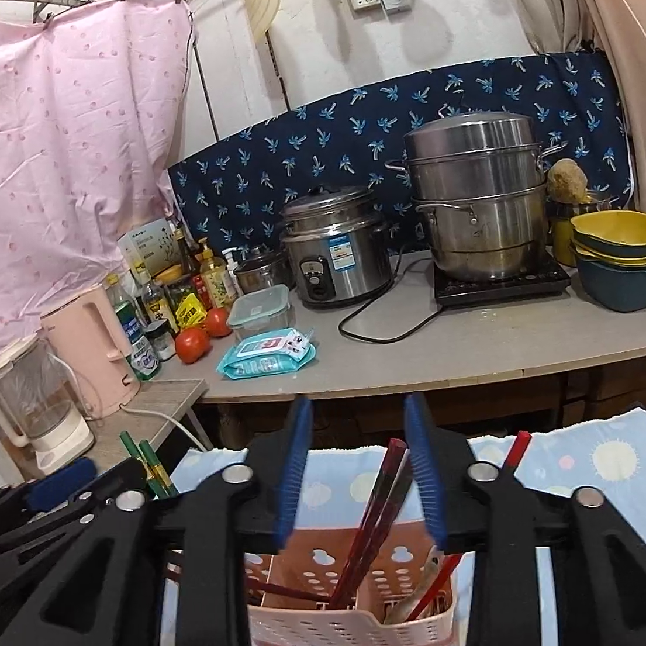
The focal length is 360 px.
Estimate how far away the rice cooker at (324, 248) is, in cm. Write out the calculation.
Real size ≈ 23.7 cm
Opposite edges: (290, 260), (386, 229)
Apparent size = √((386 - 290)² + (260 - 229)²) = 101 px
Depth = focal length · real size / apparent size = 360 · 23.7 / 101 = 84.5 cm
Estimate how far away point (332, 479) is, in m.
0.418
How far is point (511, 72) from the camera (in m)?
0.756
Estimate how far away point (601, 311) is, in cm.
56.0
